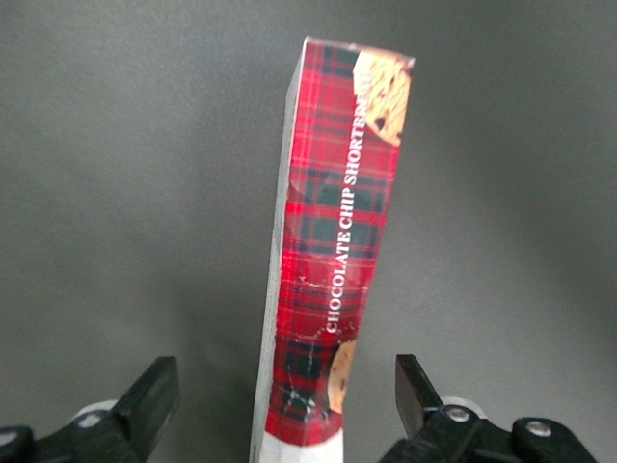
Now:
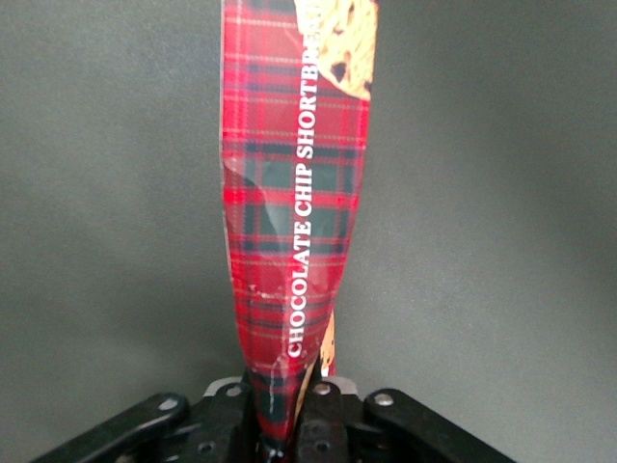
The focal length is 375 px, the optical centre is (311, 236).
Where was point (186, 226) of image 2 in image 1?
[203, 232]
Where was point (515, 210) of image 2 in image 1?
[490, 223]
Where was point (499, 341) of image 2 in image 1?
[475, 338]
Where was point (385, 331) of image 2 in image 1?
[373, 326]
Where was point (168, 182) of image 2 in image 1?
[188, 195]
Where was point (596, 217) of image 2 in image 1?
[561, 230]
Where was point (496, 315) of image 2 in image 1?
[472, 315]
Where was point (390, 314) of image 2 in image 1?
[379, 312]
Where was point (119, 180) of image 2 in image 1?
[146, 192]
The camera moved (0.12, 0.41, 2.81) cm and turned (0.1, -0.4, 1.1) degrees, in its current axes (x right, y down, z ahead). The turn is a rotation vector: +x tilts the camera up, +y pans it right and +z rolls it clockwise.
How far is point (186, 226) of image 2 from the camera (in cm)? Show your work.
Match in image 1: (203, 232)
Lens distortion: small
Without the rotation = (203, 232) rotated by (-0.1, 0.4, -1.1) degrees = (206, 235)
Parallax in x = 206 - 186 = 20 px
Pixels from centre = 206 - 311 = -105 px
Depth = (focal length * move right - pixels from centre * move ahead) / parallax = (375 * 0.12 - (-105) * 2.81) / 20 = (45 - (-295.05)) / 20 = 340.05 / 20 = 17.0 cm
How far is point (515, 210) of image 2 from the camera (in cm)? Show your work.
Match in image 1: (490, 223)
Lens distortion: small
Without the rotation = (490, 223) rotated by (-0.1, 0.4, -1.1) degrees = (493, 220)
Parallax in x = 493 - 515 = -22 px
Pixels from centre = 493 - 311 = 182 px
Depth = (focal length * move right - pixels from centre * move ahead) / parallax = (375 * 0.12 - 182 * 2.81) / (-22) = (45 - 511.42) / (-22) = -466.42 / (-22) = 21.2 cm
